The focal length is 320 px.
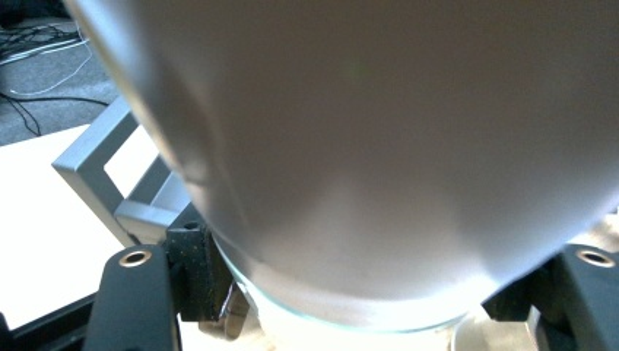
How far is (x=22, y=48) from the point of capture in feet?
5.71

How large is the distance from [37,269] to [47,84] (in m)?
1.76

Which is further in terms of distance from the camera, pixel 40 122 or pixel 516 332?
pixel 40 122

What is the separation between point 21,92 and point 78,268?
1770 mm

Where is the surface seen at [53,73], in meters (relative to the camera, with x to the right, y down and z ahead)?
(-1.323, -0.525, 1.628)

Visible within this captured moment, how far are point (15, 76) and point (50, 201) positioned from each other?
1.82m

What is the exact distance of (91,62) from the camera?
171.0 centimetres

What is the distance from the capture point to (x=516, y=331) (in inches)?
9.19

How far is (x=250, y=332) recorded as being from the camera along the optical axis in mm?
228

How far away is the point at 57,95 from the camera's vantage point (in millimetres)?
1520

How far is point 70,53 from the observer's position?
1749 mm

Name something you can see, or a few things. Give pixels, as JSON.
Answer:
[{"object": "cup", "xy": [365, 146]}]

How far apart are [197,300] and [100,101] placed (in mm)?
1783

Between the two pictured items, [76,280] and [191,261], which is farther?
[76,280]

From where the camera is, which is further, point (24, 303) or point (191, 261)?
point (24, 303)

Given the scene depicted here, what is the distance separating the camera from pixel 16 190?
33.2cm

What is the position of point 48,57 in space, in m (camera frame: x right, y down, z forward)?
(-1.411, -0.638, 1.708)

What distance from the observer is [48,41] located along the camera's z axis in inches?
71.13
